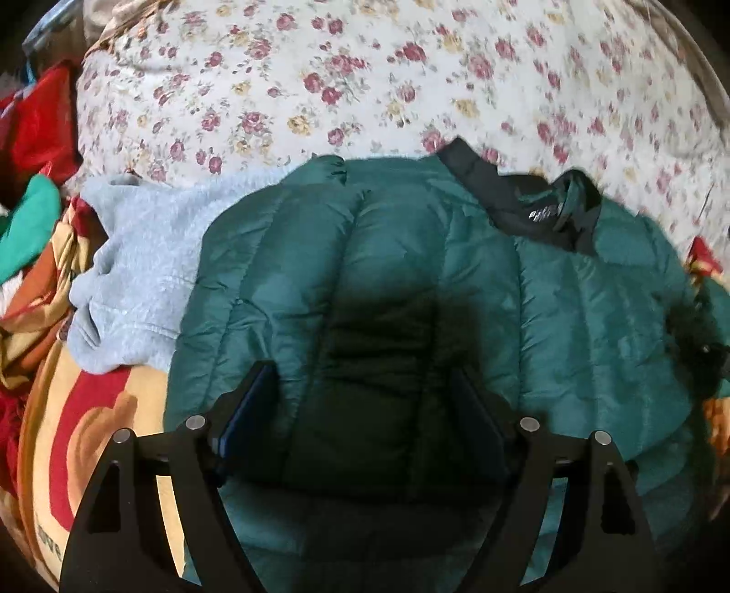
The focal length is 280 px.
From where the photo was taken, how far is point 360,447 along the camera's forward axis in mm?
99

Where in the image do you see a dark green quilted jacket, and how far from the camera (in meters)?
(411, 283), 0.135 meters

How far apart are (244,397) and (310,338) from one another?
0.042 meters

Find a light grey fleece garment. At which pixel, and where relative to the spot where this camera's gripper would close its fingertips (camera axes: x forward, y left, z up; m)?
[137,256], offset (0.090, 0.231, 0.079)

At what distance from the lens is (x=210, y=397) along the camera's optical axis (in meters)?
0.105

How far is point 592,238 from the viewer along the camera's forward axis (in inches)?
7.49

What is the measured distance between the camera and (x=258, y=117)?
249 millimetres

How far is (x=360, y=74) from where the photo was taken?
0.737 feet

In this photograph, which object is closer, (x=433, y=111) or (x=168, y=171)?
(x=433, y=111)

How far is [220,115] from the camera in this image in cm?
25.1

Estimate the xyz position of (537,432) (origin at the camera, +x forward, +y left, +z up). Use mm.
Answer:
(65, -52, -39)

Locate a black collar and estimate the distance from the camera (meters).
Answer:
[525, 205], 0.190 meters

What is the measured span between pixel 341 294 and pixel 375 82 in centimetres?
24.2

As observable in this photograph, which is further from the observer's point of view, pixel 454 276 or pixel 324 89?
pixel 324 89

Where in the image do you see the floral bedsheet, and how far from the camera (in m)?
(365, 82), 0.228 m

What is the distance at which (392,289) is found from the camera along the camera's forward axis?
0.433 ft

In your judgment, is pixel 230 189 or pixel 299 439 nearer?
pixel 299 439

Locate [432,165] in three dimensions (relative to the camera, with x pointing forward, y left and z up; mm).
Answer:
(202, -56, 107)

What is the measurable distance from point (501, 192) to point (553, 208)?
0.058 m

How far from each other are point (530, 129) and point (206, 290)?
0.334m

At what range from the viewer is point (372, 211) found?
0.521 feet
